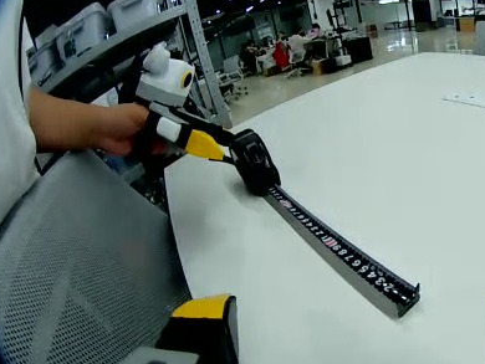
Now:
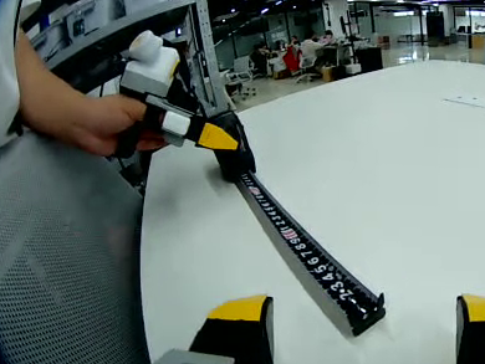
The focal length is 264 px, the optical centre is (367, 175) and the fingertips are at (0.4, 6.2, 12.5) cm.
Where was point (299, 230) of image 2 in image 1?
[337, 237]
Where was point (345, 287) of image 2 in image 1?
[387, 281]
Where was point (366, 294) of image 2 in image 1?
[404, 285]
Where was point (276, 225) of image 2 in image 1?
[317, 235]
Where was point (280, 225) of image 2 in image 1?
[320, 235]
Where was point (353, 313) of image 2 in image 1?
[397, 300]
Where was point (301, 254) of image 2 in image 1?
[345, 258]
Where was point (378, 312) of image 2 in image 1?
[415, 297]
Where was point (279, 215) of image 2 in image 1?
[316, 225]
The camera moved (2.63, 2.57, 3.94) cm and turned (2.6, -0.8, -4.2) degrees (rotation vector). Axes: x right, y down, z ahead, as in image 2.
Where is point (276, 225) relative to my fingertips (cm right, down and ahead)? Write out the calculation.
Match in image 1: (317, 235)
Lens distortion: too large to triangulate
Depth by eye ≈ 21.6 cm
Right of the camera ≈ -7.8 cm
Down from the camera ≈ 4.4 cm
Offset = (right, down, depth) − fingertips = (-7.8, 4.4, 21.6) − (0.4, 6.2, 12.5) = (-8.2, -1.8, 9.1) cm
Between the fingers? no
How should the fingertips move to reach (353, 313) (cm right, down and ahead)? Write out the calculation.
Match in image 1: (397, 300)
Lens distortion: too large to triangulate
Depth by eye ≈ 13.5 cm
Right of the camera ≈ -0.8 cm
Down from the camera ≈ 7.9 cm
Offset = (right, down, depth) − fingertips = (-0.8, 7.9, 13.5) − (0.4, 6.2, 12.5) = (-1.2, 1.7, 1.0) cm
Between the fingers? maybe
